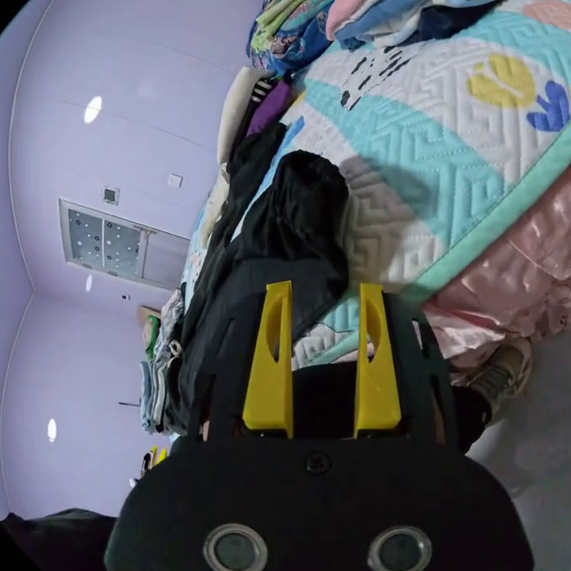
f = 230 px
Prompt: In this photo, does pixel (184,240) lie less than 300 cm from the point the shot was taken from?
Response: yes

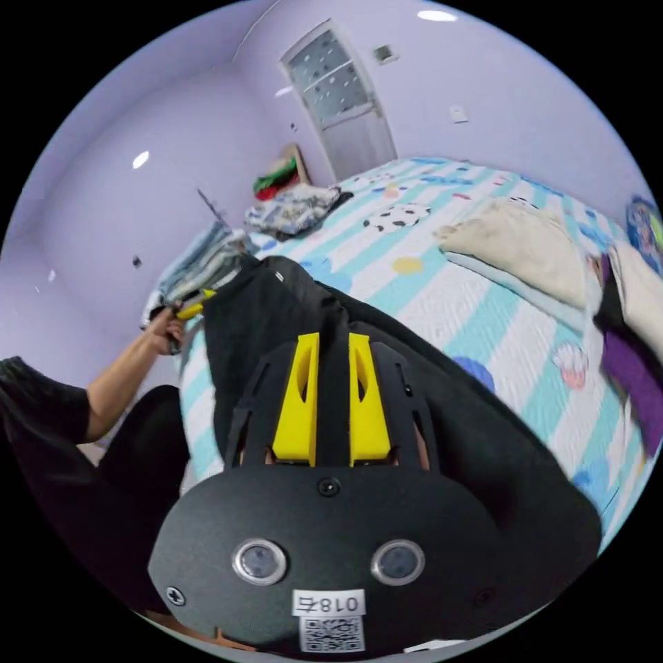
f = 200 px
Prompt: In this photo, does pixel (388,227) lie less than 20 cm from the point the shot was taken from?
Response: no

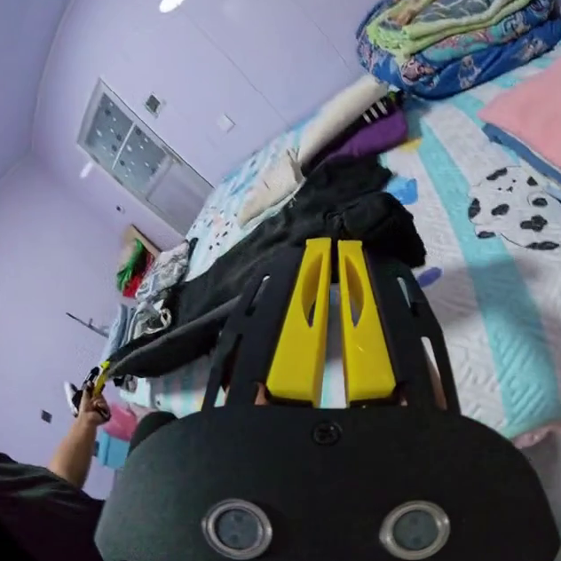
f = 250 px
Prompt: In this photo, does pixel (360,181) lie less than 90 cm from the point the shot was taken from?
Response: yes

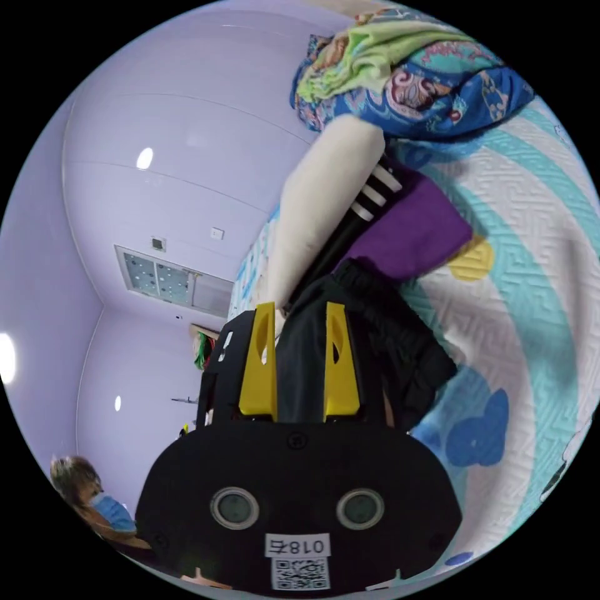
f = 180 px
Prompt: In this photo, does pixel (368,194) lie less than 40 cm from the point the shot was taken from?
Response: yes

